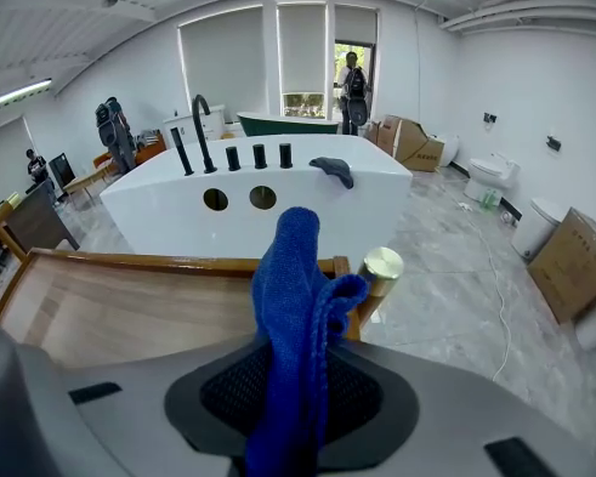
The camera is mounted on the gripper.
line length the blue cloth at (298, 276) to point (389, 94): 150 inches.
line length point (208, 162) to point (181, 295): 26 inches.
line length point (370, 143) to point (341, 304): 45 inches.
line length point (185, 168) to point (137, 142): 135 inches.
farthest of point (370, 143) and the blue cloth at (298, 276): Point (370, 143).
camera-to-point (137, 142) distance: 99 inches.
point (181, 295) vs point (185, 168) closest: Point (181, 295).
